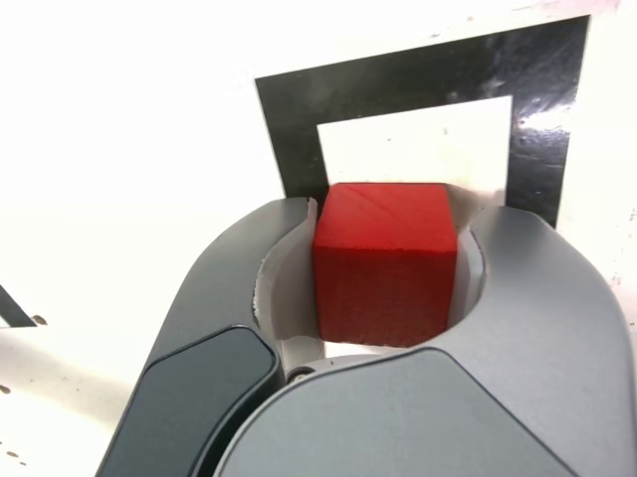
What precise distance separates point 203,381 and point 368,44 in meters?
0.103

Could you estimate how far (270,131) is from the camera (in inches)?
5.37

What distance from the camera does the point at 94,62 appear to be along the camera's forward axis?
0.132 metres

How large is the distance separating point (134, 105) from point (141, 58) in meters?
0.017

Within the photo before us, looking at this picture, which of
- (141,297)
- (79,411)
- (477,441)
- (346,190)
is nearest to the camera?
(477,441)

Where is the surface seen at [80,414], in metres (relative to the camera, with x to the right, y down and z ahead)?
(-0.173, 0.129, 0.282)

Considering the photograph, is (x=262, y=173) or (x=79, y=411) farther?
(x=79, y=411)

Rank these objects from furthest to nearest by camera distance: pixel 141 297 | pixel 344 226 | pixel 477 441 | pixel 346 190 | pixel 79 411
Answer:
pixel 79 411 > pixel 141 297 > pixel 346 190 > pixel 344 226 > pixel 477 441

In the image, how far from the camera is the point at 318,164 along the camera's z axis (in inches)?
5.54

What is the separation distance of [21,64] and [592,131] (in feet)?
0.634

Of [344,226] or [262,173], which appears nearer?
[344,226]

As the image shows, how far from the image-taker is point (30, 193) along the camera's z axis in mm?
169

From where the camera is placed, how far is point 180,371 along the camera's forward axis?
68mm

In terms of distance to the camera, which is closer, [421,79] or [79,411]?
[421,79]

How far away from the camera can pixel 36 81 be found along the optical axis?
139 millimetres

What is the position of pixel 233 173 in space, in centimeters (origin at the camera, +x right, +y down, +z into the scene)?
(-3.1, -2.5, 14.8)

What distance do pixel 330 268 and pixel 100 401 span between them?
9.55 inches

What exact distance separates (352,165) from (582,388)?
100 mm

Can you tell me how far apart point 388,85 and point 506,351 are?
3.54 inches

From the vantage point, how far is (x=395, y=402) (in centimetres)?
5.6

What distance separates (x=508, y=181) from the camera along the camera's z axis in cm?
13.4

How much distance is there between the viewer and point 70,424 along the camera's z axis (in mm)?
294

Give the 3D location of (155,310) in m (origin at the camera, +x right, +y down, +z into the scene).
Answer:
(-0.083, 0.037, 0.201)
